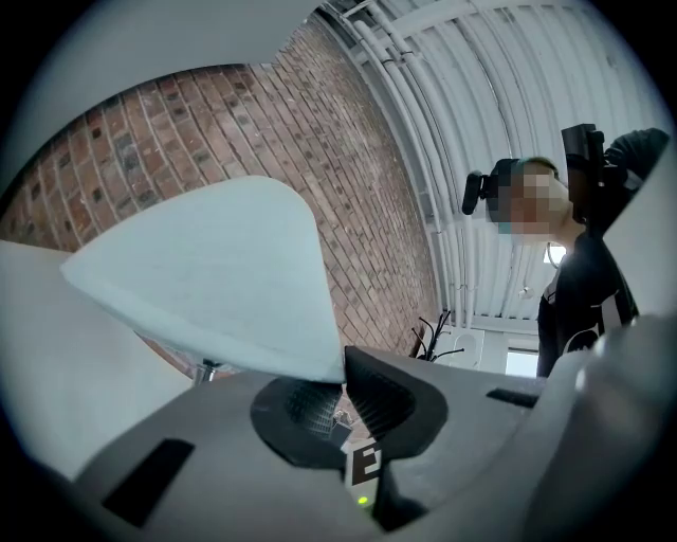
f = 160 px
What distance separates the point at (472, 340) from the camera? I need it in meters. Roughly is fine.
1.10 m
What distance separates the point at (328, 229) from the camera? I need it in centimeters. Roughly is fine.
62 cm
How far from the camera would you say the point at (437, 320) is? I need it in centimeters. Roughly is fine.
207 cm
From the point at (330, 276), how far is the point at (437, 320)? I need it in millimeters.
2175 mm
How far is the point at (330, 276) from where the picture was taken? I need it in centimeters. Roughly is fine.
63 cm
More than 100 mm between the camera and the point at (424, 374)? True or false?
false
